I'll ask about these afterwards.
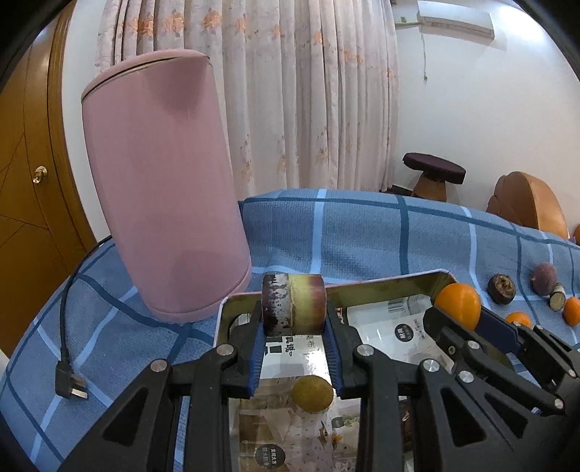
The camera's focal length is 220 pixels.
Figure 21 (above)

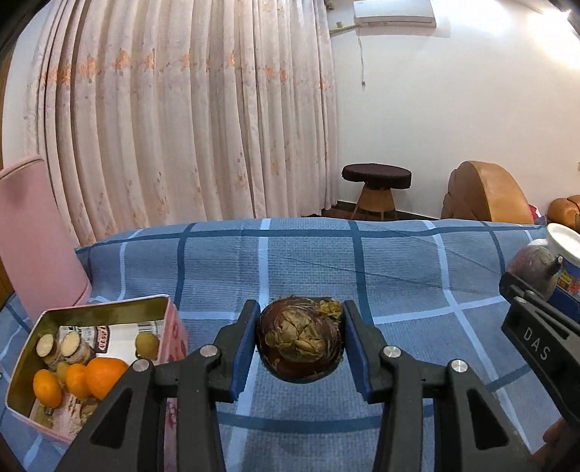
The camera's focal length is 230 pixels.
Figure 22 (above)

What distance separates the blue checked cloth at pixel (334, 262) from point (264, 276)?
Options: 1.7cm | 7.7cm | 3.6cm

7.7cm

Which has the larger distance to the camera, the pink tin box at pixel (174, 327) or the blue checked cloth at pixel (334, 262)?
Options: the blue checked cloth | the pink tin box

the blue checked cloth

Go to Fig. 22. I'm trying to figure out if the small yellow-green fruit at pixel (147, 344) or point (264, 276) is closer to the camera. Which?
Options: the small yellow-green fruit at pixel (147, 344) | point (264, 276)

the small yellow-green fruit at pixel (147, 344)

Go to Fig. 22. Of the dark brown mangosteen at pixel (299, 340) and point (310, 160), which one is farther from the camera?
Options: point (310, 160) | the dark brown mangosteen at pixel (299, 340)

point (310, 160)

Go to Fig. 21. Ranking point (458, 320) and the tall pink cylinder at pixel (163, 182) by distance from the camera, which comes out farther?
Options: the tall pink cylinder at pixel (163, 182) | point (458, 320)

the tall pink cylinder at pixel (163, 182)

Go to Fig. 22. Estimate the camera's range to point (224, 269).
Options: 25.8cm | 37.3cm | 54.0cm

25.8cm

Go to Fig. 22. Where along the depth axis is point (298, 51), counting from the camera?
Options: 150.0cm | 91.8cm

150.0cm

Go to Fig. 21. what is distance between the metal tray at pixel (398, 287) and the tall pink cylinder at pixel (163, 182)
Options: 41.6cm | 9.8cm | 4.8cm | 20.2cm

20.2cm

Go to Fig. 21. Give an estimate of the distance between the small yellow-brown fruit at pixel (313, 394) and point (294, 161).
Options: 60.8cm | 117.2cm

117.2cm

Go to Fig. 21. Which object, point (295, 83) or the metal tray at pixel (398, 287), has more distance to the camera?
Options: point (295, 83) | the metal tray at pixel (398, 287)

point (295, 83)

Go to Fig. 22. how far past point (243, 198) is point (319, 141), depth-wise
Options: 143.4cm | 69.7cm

69.7cm

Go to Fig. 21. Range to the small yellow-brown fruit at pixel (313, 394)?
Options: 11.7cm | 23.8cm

11.7cm

